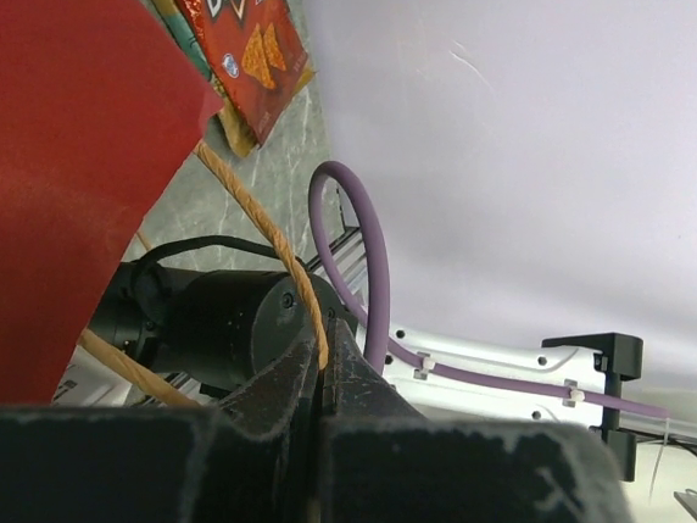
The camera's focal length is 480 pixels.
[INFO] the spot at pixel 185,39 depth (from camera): 44.9 cm
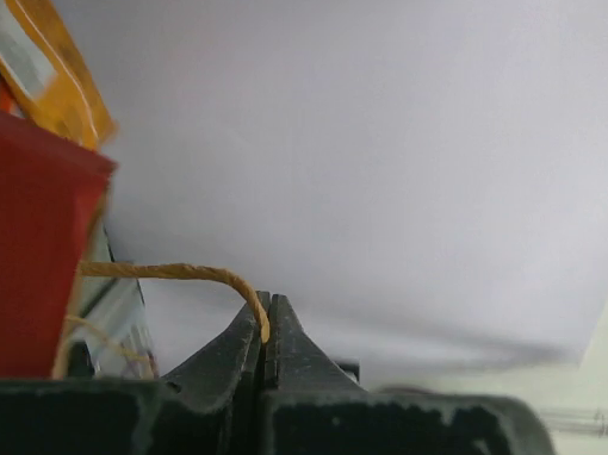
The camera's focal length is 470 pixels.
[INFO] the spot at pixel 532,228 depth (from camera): 73.0 cm
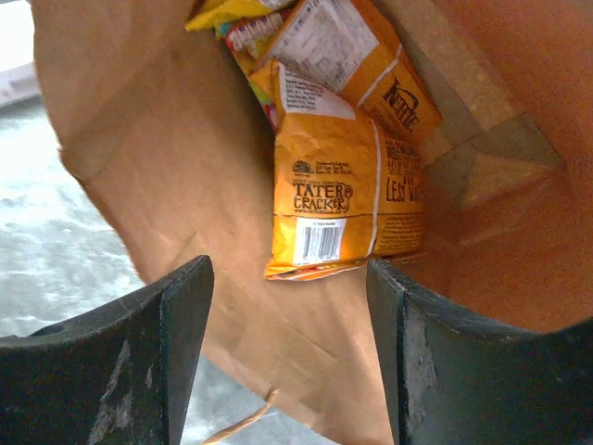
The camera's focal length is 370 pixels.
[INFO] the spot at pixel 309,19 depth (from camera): 24.6 cm
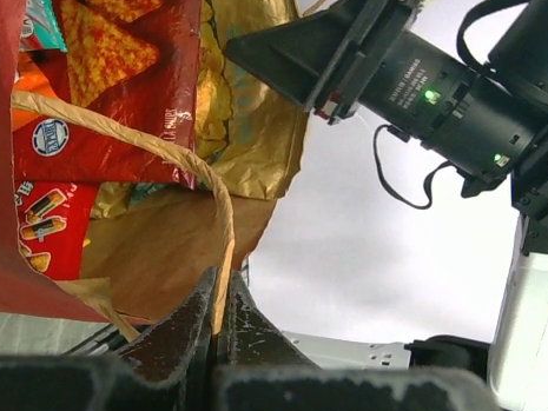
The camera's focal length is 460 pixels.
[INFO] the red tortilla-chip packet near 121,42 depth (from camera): 27.4 cm
